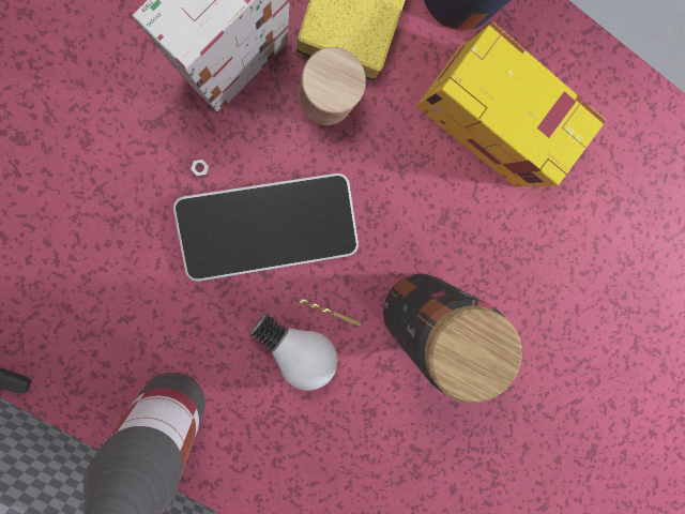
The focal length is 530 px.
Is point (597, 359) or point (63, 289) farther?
point (597, 359)

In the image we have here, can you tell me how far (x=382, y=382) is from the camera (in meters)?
0.51

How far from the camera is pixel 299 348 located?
45.2 cm

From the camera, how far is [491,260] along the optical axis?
509 millimetres

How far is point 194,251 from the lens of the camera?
0.47 m

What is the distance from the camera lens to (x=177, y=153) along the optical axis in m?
0.47

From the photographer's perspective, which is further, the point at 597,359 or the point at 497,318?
the point at 597,359

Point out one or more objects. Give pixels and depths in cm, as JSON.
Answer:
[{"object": "box", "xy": [511, 110], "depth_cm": 41.4}, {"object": "bulb", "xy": [298, 352], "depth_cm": 45.0}, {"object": "cylinder", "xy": [331, 86], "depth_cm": 40.1}]

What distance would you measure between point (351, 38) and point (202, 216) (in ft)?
0.65

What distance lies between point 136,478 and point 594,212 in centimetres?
45.7

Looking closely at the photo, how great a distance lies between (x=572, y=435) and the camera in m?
0.54

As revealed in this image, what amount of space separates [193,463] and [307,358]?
16.4cm

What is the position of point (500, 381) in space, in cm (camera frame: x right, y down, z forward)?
(10.7, 8.5, 35.9)

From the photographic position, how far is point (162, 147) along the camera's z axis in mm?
463

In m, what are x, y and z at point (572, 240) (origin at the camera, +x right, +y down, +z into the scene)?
(0.225, -0.016, 0.517)

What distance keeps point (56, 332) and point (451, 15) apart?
443 mm

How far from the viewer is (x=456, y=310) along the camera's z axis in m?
0.36

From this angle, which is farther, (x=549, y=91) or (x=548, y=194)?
(x=548, y=194)
